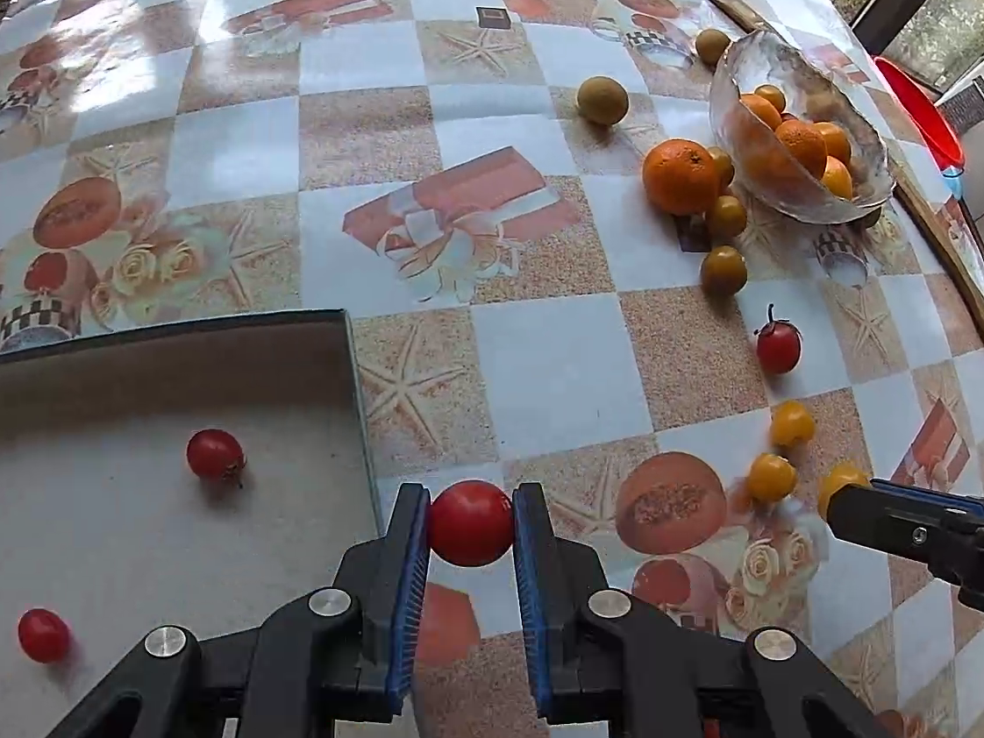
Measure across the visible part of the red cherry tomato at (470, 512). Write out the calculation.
Real size ≈ 1.9 cm
Endpoints: (470, 480), (470, 566)
Apparent size = 566 − 480 = 86 px
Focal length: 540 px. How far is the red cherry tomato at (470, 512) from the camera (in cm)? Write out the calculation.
Distance from the camera = focal length × real size ÷ apparent size = 540 × 1.9 ÷ 86 = 11.9 cm
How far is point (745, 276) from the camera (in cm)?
22.6
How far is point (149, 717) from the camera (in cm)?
5.0
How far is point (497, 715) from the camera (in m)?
0.167
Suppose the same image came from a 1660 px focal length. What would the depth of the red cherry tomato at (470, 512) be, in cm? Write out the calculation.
Distance from the camera = focal length × real size ÷ apparent size = 1660 × 1.9 ÷ 86 = 36.7 cm
